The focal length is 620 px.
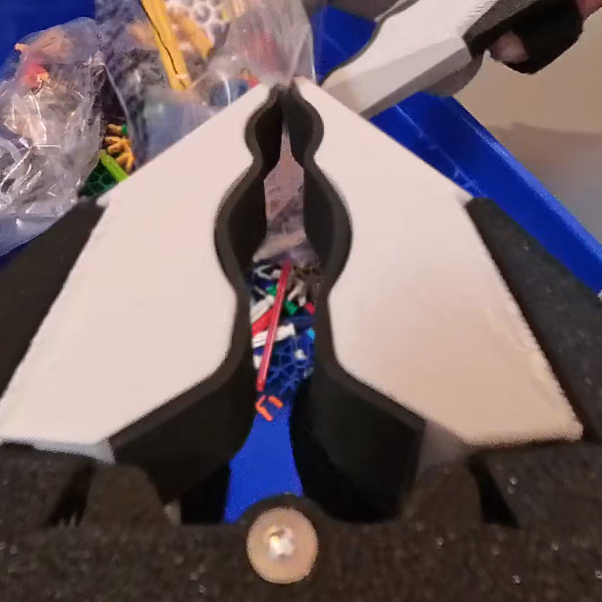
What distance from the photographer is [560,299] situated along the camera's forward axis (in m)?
0.081

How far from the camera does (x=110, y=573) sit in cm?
5.6

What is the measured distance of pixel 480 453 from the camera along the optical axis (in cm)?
6.8

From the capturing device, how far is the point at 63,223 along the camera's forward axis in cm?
9.0

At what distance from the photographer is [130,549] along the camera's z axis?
0.188ft

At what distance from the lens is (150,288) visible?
0.270 ft

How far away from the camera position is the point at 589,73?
391 millimetres
